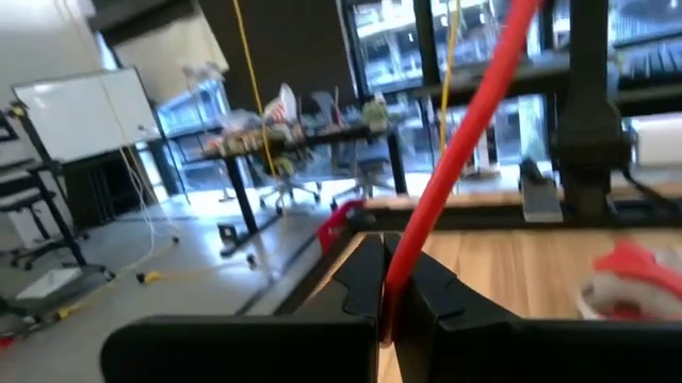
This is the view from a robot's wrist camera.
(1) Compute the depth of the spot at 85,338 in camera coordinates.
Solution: From where the picture was taken, the spot at 85,338 is about 200 centimetres away.
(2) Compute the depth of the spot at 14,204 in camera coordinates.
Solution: The spot at 14,204 appears at a camera distance of 264 centimetres.
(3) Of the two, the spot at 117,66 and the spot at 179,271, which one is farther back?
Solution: Of the two, the spot at 117,66 and the spot at 179,271, the farther is the spot at 117,66.
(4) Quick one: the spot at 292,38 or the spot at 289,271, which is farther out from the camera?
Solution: For the spot at 289,271 versus the spot at 292,38, the deeper object is the spot at 292,38.
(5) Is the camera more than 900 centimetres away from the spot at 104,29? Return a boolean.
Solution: False
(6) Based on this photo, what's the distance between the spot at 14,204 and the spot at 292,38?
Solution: Taking depth into account, the spot at 14,204 and the spot at 292,38 are 266 centimetres apart.
